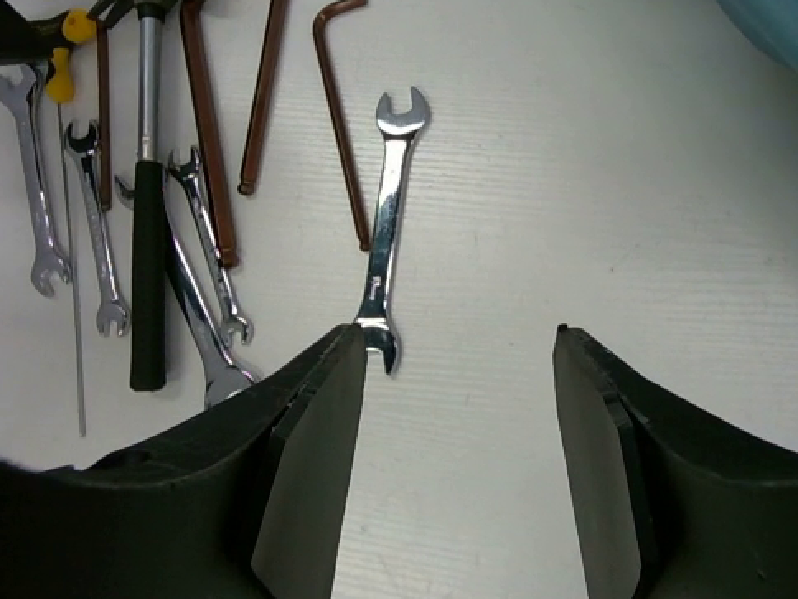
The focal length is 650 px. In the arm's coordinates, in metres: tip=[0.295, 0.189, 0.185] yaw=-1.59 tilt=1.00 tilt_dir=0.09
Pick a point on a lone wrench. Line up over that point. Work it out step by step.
Lone wrench: at (389, 218)
Spot straight below the gripper: (527, 340)
Error right in the image ≈ -0.071 m
Error up in the image ≈ 0.064 m
Image right, in the arm's axes = (cos(yaw), sin(yaw)) = (cos(-1.59), sin(-1.59)) = (-0.019, -1.000)
Image up, in the arm's axes = (-sin(yaw), cos(yaw)) = (1.000, -0.019)
Move = error right * image right + error up * image up = -0.071 * (-0.019, -1.000) + 0.064 * (1.000, -0.019) = (0.065, 0.070) m
Target = tip + move = (0.295, 0.189) + (0.065, 0.070) = (0.360, 0.259) m
Distance to move = sqrt(0.065^2 + 0.070^2) = 0.096 m
Lined up before moving (within 0.02 m)? 0.096 >= 0.02, so no
